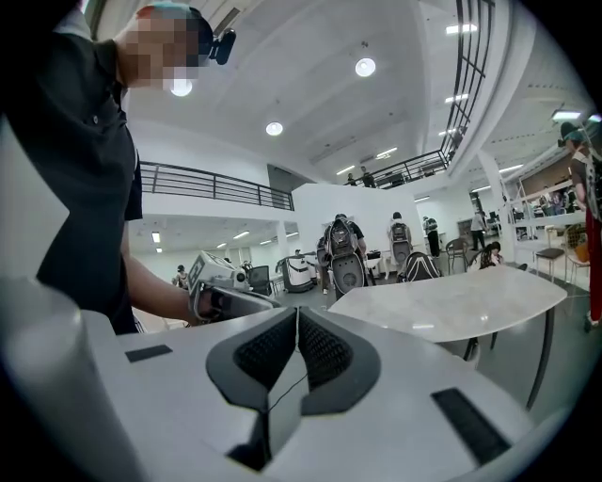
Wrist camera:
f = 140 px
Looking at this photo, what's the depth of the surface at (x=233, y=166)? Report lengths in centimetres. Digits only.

419

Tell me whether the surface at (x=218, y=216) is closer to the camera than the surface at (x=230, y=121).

Yes.

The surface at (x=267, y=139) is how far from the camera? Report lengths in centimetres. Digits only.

524

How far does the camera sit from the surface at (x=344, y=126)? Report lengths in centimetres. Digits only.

510

